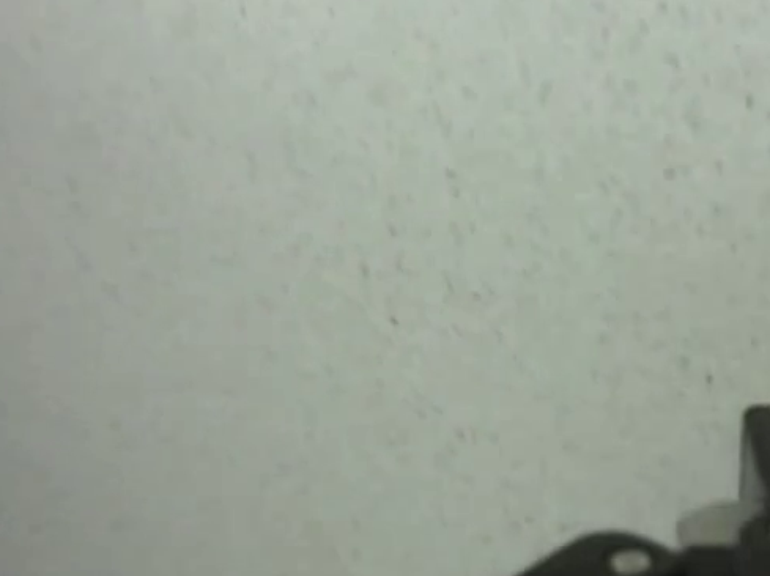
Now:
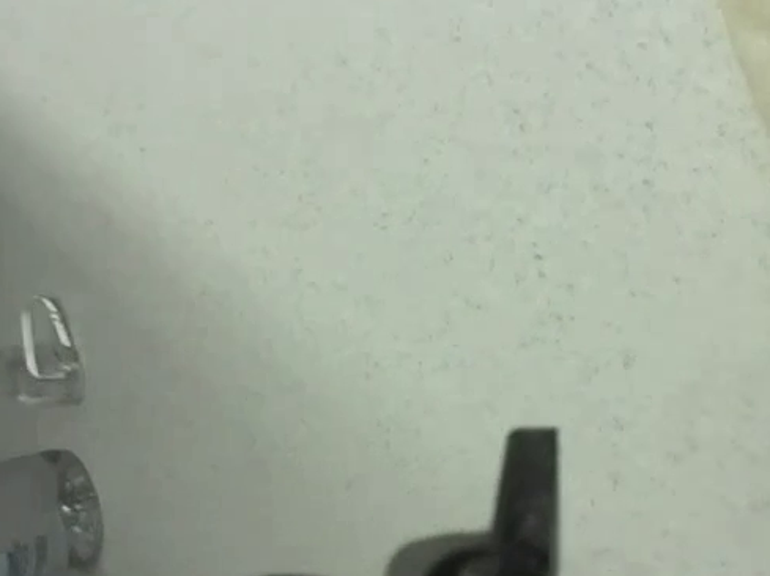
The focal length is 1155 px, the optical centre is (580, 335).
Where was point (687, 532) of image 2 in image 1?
[445, 29]
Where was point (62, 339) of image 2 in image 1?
out of view
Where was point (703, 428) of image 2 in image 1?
out of view
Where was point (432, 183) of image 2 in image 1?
out of view
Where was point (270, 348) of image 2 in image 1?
out of view
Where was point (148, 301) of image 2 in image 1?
out of view
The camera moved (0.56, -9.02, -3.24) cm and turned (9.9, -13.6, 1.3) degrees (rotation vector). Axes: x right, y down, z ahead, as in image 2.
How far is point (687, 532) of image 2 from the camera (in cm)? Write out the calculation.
Same point in image 1: (445, 29)
Lens distortion: small
With the camera's turn undone = (445, 29) rotated by (-9.9, 13.6, -1.3) degrees = (717, 236)
Disparity in y = 236 - 532 = -296 px
Pixels from centre = 236 - 335 = -99 px
Depth = (focal length * move down - pixels from centre * move ahead) / disparity = (1155 * (-9.02) - (-99) * (-3.24)) / (-296) = (-10418.1 - 320.76) / (-296) = -10738.86 / (-296) = 36.3 cm
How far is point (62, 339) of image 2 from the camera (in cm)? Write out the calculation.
Same point in image 1: out of view, so can't triangulate
Depth by eye: about 67.1 cm
